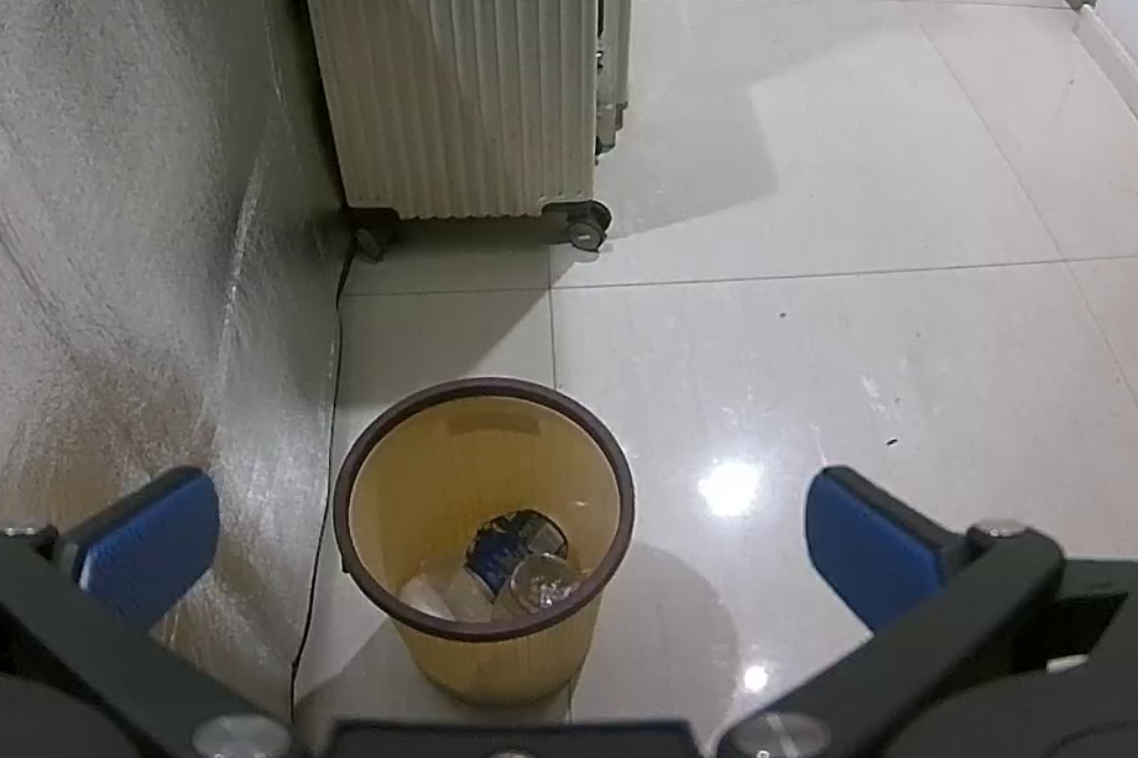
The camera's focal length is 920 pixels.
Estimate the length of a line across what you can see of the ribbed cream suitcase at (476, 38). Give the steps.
Actual size ≈ 34.0 cm
Edge pixels: (317, 44), (598, 34)
Size in pixels = sqrt((598 - 317)^2 + (44 - 34)^2) = 281 px
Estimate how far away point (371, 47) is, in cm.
108.6
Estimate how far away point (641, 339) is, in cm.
118.9
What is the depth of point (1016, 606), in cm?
7.1
